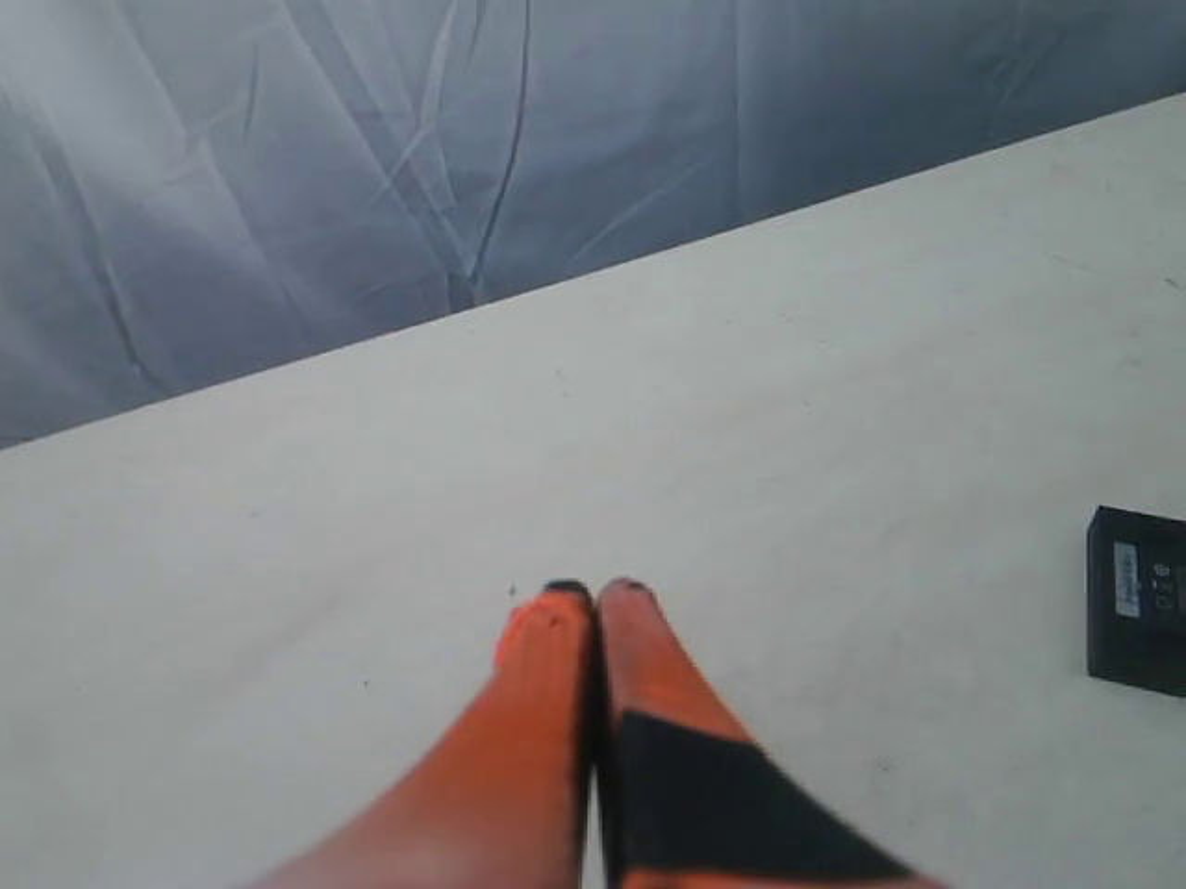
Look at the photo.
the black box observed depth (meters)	0.430
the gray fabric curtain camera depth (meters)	0.675
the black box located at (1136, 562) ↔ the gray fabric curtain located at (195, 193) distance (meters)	0.639
